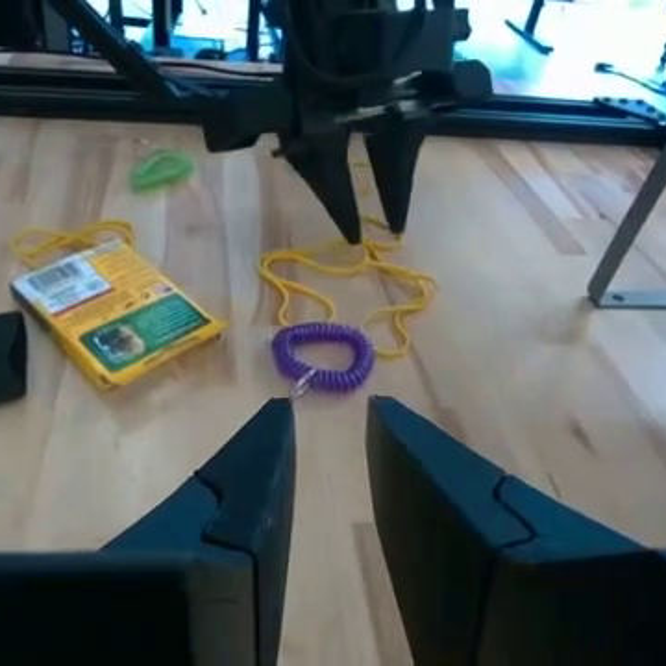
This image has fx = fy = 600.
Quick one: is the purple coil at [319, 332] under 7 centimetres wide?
yes

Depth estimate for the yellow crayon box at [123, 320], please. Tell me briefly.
The camera is 32.3 centimetres from the yellow crayon box at [123, 320].

